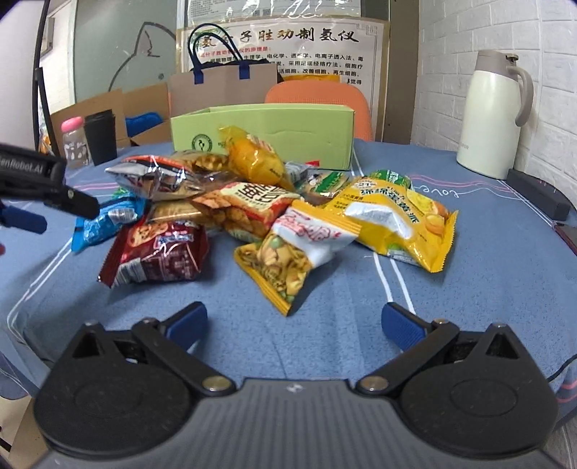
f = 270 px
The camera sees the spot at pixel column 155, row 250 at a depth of 7 in.
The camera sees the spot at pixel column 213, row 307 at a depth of 7 in.
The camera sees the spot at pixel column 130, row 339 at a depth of 3 in.
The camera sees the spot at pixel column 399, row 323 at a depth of 4 in.
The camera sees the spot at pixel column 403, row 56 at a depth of 37 in.
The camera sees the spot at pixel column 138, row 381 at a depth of 2 in.
